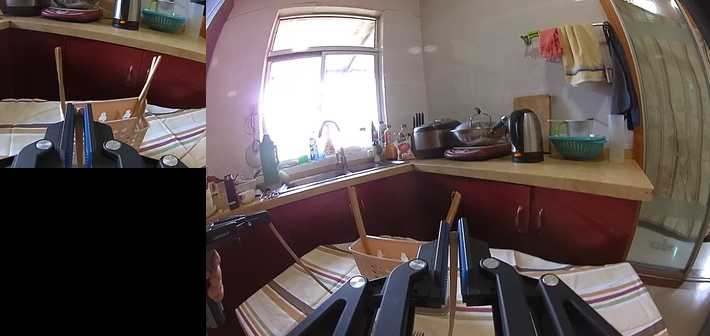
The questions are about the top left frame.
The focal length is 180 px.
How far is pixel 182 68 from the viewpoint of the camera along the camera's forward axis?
75.4cm

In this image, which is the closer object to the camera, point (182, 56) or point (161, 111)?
point (161, 111)

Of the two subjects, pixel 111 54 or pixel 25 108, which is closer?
pixel 25 108

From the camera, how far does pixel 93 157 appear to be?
2.82 inches

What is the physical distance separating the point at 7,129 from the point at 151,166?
1.522 feet

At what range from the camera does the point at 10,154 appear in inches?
14.32

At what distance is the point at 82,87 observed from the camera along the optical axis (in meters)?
0.91

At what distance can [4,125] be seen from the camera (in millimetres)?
456

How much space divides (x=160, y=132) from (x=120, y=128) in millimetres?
237

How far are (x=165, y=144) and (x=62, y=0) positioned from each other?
35.04 inches

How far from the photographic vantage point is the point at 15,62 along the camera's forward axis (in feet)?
3.20

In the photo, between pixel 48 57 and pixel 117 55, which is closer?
pixel 117 55

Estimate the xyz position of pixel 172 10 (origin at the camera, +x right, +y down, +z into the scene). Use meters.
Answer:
(0.437, -0.429, 0.990)

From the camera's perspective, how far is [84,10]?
94.4 cm

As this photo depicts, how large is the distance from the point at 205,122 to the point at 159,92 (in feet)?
0.96

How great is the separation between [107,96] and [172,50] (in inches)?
14.60

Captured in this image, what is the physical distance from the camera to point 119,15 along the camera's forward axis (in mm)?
864

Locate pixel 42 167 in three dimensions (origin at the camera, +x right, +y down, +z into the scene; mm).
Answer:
(-23, 34, 66)

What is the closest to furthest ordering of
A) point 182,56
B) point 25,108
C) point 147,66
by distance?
1. point 25,108
2. point 182,56
3. point 147,66

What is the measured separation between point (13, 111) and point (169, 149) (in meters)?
0.48

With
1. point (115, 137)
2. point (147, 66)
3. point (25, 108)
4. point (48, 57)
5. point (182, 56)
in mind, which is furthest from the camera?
point (48, 57)

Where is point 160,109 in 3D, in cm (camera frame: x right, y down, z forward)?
(21.6, 9.9, 65.8)

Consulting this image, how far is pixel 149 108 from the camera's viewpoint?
0.67 m
